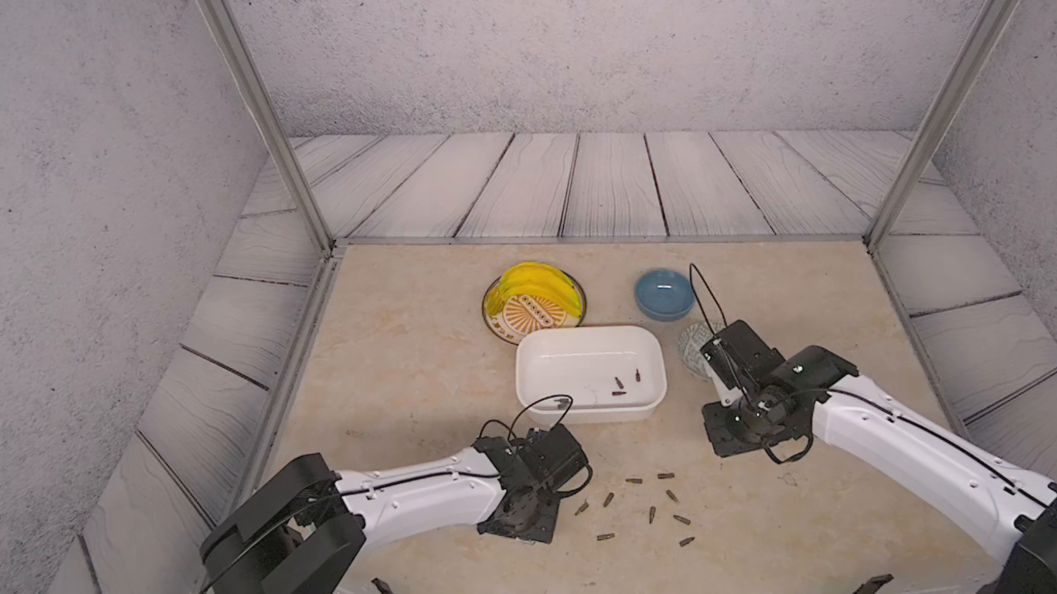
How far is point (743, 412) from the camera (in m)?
0.677
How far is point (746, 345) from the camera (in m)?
0.652
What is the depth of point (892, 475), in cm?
51.3
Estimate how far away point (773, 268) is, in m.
1.185
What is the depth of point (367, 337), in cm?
108.4
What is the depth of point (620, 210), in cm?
121.5
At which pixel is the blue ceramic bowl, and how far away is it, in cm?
(664, 296), 111.3 cm
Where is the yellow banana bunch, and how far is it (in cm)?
(527, 278), 109.3 cm
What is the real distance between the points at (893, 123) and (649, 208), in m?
0.470
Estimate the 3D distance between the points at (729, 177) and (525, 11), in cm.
50.5
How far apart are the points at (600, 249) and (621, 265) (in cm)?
5.9
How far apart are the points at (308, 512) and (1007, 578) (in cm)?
54.5
